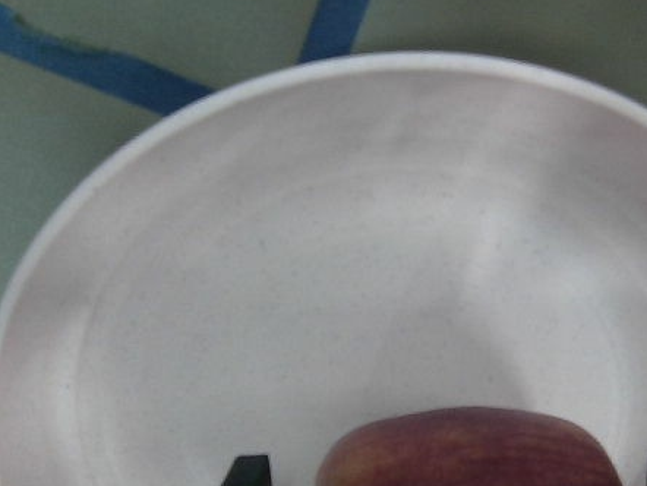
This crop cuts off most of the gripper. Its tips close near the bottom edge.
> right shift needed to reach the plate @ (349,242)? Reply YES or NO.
NO
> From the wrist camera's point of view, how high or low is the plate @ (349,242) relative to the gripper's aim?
It's 5.3 centimetres up.
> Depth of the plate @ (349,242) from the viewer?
16.3 centimetres from the camera.
